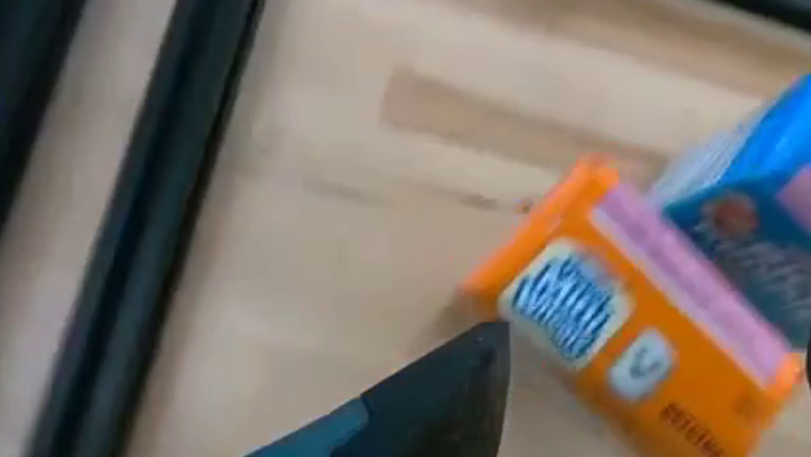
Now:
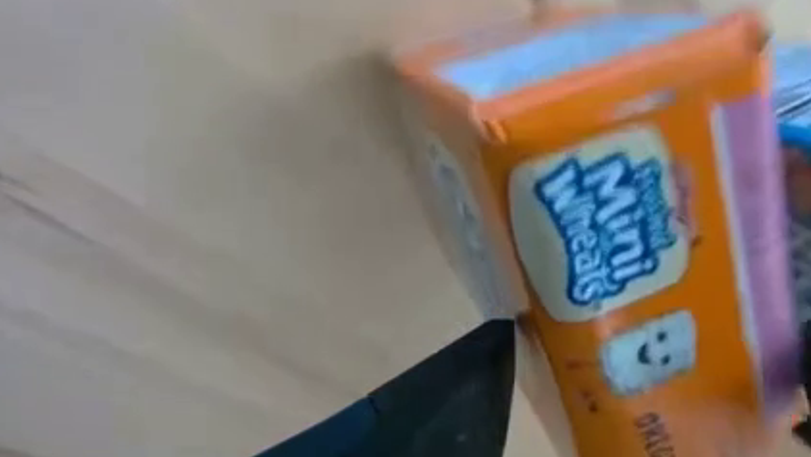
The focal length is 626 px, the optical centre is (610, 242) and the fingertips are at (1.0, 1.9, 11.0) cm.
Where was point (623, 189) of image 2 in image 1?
[564, 279]
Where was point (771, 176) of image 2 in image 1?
[648, 224]
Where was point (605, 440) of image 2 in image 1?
[653, 441]
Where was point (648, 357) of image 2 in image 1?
[640, 370]
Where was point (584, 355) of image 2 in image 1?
[599, 388]
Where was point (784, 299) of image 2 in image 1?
[726, 288]
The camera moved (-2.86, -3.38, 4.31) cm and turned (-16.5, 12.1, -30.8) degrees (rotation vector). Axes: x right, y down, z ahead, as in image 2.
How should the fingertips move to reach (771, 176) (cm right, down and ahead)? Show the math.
In image 1: (648, 224)
Lens distortion: small
Corrected for the turn = (648, 224) rotated by (16.5, -12.1, 30.8) degrees = (573, 32)
Parallax in x = 573 - 771 = -198 px
Pixels from centre = 573 - 610 = -37 px
Depth = (focal length * move right - pixels from centre * move ahead) / parallax = (626 * (-2.86) - (-37) * 4.31) / (-198) = (-1790.36 - (-159.47)) / (-198) = -1630.89 / (-198) = 8.2 cm
Right of the camera = (x - centre x) * depth / focal length = (771 - 610) * 8.2 / 626 = 2.1 cm
Down from the camera = (y - centre y) * depth / focal length = (176 - 242) * 8.2 / 626 = -0.9 cm
Offset = (right, down, depth) - fingertips = (2.1, -0.9, 8.2) - (1.0, 1.9, 11.0) = (1.1, -2.8, -2.8) cm
If I closed now, would that point be between the fingertips? no
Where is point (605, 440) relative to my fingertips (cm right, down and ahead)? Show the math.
In image 1: (653, 441)
Lens distortion: small
Corrected for the turn = (653, 441) rotated by (16.5, -12.1, 30.8) degrees = (468, 224)
Parallax in y = 224 - 440 = -216 px
Pixels from centre = 224 - 242 = -18 px
Depth = (focal length * move down - pixels from centre * move ahead) / parallax = (626 * (-3.38) - (-18) * 4.31) / (-216) = (-2115.88 - (-77.58)) / (-216) = -2038.3 / (-216) = 9.4 cm
Right of the camera = (x - centre x) * depth / focal length = (605 - 610) * 9.4 / 626 = -0.1 cm
Down from the camera = (y - centre y) * depth / focal length = (440 - 242) * 9.4 / 626 = 3.0 cm
Offset = (right, down, depth) - fingertips = (-0.1, 3.0, 9.4) - (1.0, 1.9, 11.0) = (-1.1, 1.1, -1.6) cm
If I closed now, would that point be between the fingertips? yes
